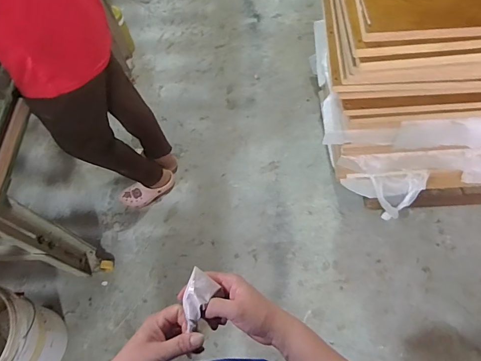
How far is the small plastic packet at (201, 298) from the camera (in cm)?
44.2
